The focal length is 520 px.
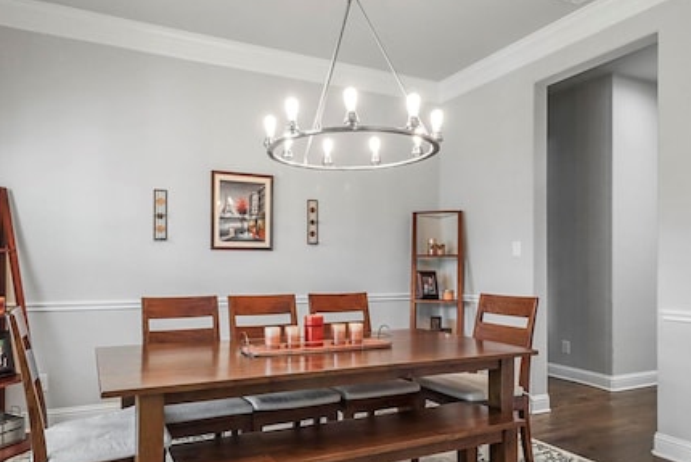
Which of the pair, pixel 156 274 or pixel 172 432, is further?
pixel 156 274

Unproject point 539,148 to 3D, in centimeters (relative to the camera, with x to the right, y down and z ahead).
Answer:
(147, -61, 420)

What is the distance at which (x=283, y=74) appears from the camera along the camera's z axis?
4.31 metres

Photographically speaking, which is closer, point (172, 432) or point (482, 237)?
point (172, 432)

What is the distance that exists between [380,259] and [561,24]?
2.21 m

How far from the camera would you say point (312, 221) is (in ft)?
14.3

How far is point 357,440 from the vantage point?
2.04 m

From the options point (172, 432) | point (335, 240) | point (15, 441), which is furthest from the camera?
point (335, 240)

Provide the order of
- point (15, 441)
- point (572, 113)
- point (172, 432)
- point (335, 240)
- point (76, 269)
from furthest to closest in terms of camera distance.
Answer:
point (572, 113), point (335, 240), point (76, 269), point (15, 441), point (172, 432)

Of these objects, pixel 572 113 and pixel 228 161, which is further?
pixel 572 113

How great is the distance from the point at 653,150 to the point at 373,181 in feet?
8.97

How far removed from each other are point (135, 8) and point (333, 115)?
1733mm

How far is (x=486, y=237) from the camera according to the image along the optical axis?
4.54m

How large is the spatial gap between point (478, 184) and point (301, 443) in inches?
126

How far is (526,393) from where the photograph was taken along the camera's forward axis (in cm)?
285

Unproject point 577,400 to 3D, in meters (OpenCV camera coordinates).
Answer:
(1.94, 1.43, 4.46)

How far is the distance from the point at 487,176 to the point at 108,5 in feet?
10.3

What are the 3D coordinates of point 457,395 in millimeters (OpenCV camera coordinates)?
(586, 874, 2761)

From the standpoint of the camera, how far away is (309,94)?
4424 mm

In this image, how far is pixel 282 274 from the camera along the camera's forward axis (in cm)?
421

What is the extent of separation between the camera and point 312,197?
4392mm

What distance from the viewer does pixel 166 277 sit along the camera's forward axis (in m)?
3.75

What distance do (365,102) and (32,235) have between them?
2892 millimetres
